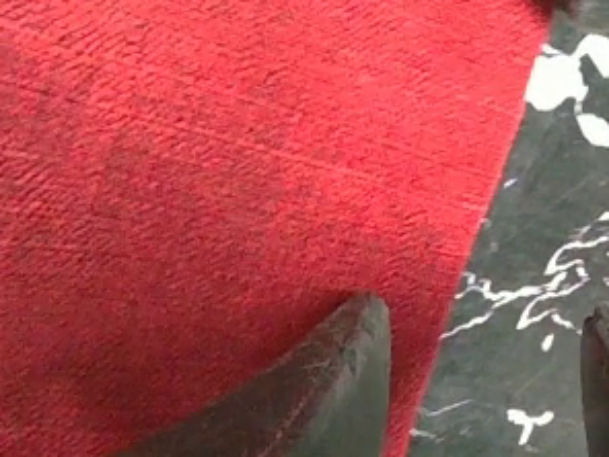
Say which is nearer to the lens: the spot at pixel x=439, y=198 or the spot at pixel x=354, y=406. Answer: The spot at pixel x=354, y=406.
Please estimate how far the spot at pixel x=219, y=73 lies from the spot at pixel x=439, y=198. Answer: 4.8 centimeters.
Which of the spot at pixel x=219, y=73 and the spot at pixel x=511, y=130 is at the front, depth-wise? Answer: The spot at pixel x=219, y=73.
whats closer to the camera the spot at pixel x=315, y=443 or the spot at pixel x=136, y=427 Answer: The spot at pixel x=315, y=443.
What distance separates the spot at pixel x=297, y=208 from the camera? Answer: 13.9 centimeters.
